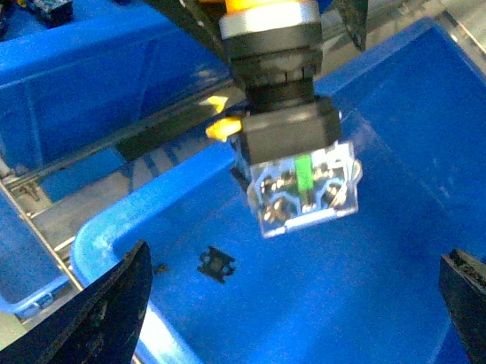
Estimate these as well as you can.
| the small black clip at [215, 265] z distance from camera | 14.0 in |
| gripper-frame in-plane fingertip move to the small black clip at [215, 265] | left: 2.3 in / down: 7.2 in |
